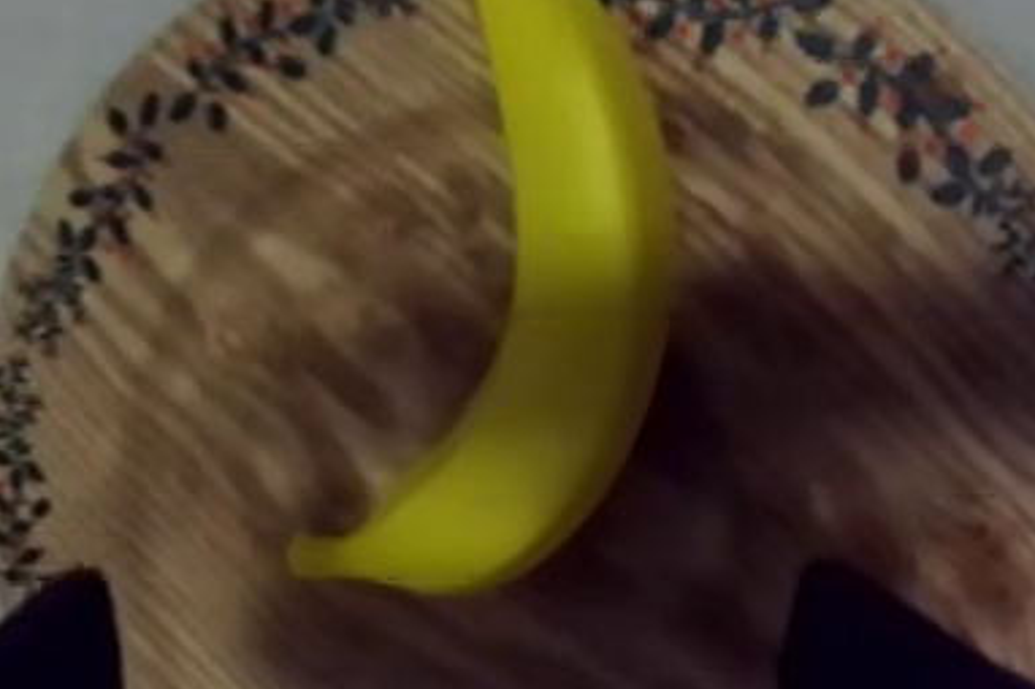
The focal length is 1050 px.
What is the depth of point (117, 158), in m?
0.281
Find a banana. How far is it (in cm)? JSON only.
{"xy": [564, 261], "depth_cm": 21.8}
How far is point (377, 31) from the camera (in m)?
0.252
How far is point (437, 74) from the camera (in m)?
0.249
